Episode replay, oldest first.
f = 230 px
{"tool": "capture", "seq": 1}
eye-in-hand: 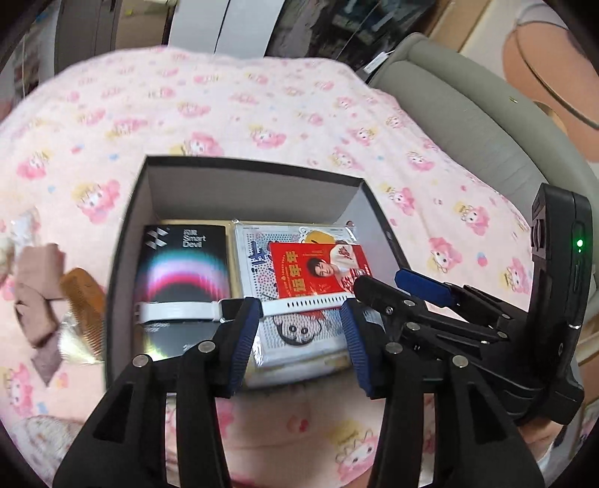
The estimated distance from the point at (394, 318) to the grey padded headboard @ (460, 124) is 97.1 cm.
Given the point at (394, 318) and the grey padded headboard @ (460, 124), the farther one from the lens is the grey padded headboard @ (460, 124).
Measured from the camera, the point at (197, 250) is 23.8 cm away.
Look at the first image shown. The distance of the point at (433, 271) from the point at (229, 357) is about 42.3 cm.
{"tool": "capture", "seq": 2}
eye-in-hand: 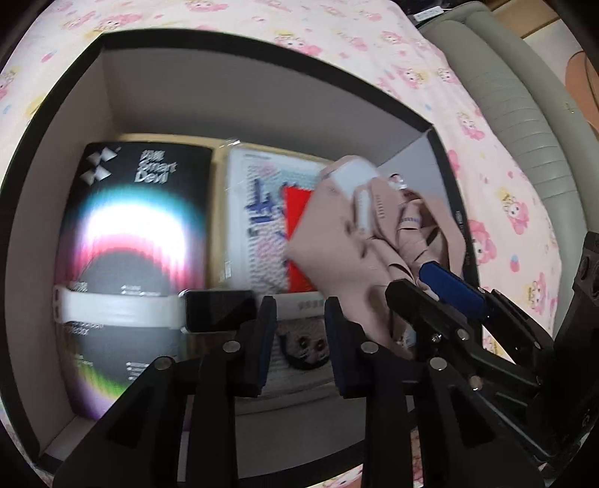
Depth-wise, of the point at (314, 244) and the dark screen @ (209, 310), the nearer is the dark screen @ (209, 310).
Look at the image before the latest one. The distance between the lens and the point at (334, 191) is 32.6 cm.
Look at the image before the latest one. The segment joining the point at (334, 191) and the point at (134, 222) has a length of 26.4 cm.
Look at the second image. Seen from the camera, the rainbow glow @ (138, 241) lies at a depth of 11.0 cm.
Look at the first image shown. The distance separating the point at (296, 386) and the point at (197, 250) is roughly 18.5 cm.
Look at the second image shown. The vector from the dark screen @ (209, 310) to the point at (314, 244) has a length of 7.3 cm.
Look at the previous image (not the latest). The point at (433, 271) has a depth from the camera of 38.6 cm.
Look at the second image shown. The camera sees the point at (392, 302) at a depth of 11.7 cm.
